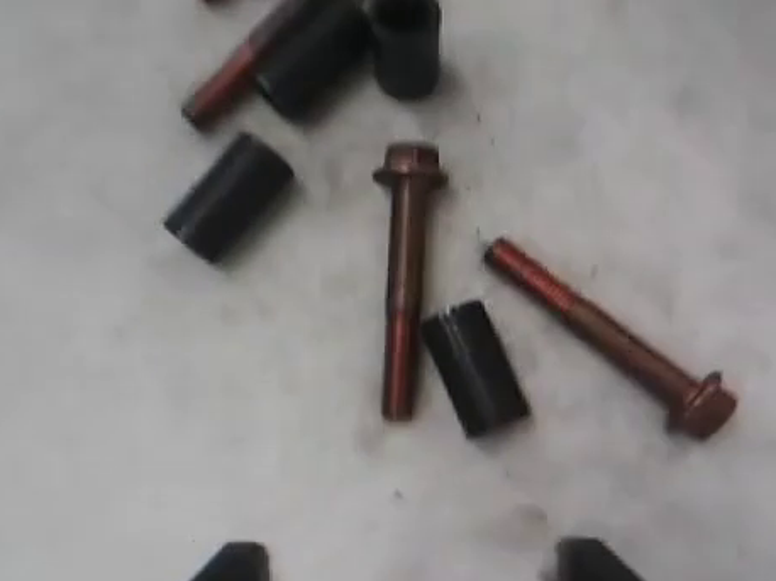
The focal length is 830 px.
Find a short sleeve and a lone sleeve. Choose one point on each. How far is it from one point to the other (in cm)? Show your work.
Short sleeve: at (476, 365), depth: about 20.9 cm
Lone sleeve: at (227, 197), depth: about 21.2 cm
Offset in the image plane: about 7.6 cm
Depth offset = 21.2 - 20.9 = 0.3 cm
Straight-line distance = sqrt(offset in the image plane^2 + depth offset^2) = sqrt(7.6^2 + 0.3^2) = 7.6 cm
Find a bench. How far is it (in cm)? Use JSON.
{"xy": [38, 422], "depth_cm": 22.0}
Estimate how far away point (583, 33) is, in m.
0.234
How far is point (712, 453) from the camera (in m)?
0.218
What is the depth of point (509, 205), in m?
0.227
